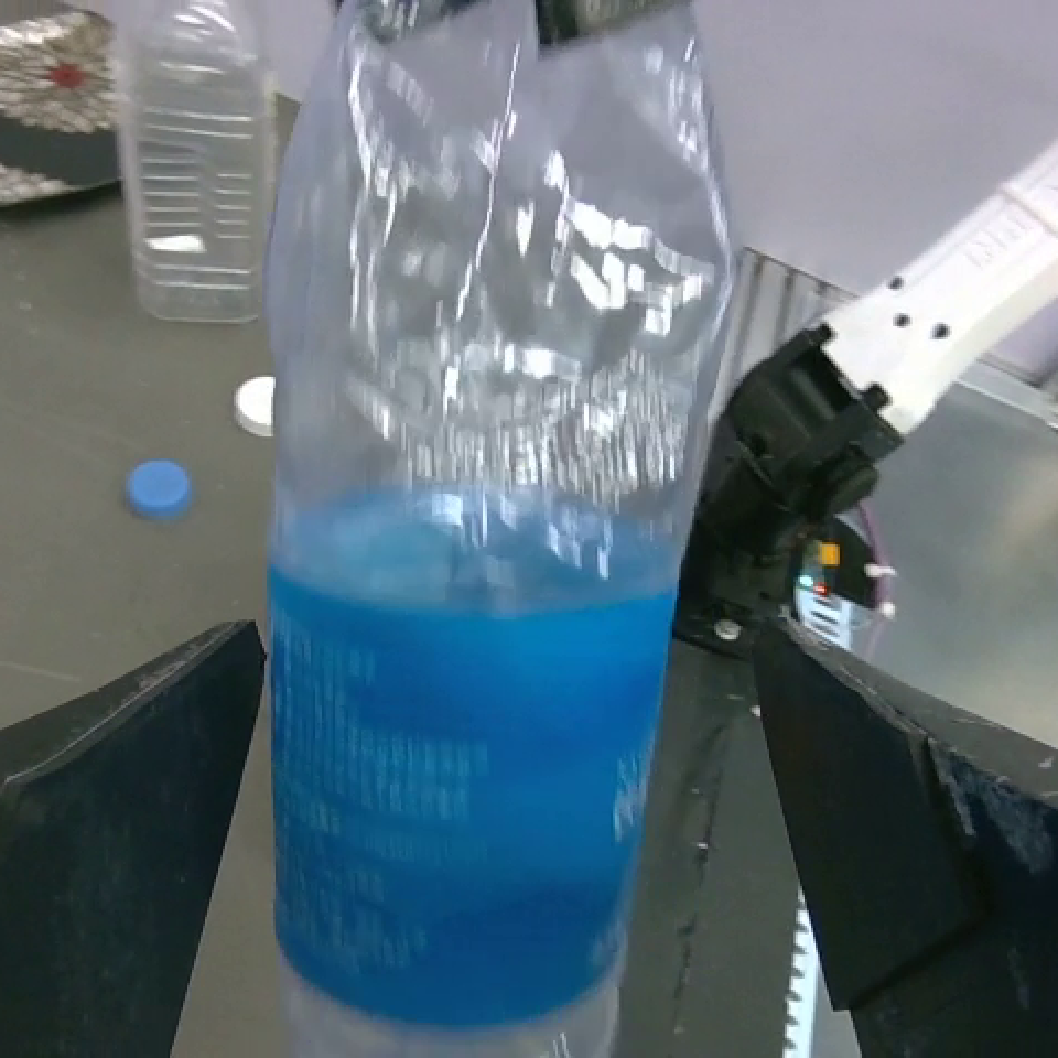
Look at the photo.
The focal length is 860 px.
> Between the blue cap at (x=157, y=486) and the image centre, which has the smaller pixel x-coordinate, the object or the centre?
The object
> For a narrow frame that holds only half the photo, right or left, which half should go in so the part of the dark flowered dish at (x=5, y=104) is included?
Left
